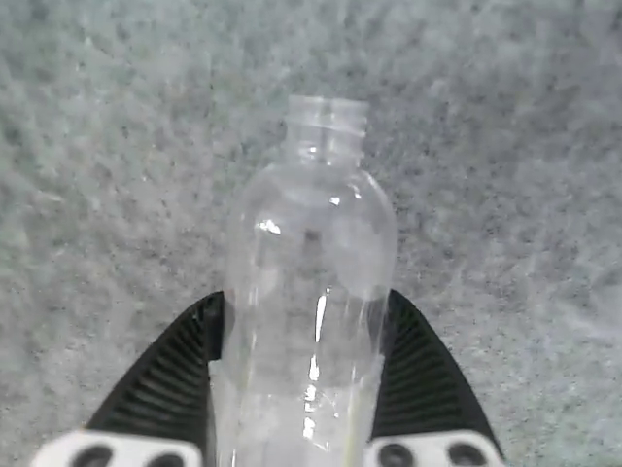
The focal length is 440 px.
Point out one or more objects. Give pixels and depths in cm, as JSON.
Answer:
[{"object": "uncapped bottle", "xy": [311, 253], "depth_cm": 13.3}]

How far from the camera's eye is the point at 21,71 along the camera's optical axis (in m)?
0.128

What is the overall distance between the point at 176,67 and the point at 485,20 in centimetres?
8.7

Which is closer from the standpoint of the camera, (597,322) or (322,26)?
(322,26)

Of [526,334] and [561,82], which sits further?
[526,334]

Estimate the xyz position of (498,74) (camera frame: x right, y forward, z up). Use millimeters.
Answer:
(51, 126, 46)

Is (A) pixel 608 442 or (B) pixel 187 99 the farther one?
(A) pixel 608 442

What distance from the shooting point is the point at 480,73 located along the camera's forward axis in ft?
0.412

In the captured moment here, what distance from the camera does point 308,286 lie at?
0.136 meters

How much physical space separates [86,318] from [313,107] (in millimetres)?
116

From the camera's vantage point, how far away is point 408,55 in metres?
0.124

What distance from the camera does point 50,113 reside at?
0.133 metres

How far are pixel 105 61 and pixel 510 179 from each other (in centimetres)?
12.6

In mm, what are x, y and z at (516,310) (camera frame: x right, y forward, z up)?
(71, 159, -28)

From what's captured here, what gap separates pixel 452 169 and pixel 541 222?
3.6 centimetres

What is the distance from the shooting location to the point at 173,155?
0.450 ft

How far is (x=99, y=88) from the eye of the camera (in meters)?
0.129

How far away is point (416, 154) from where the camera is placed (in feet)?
0.444
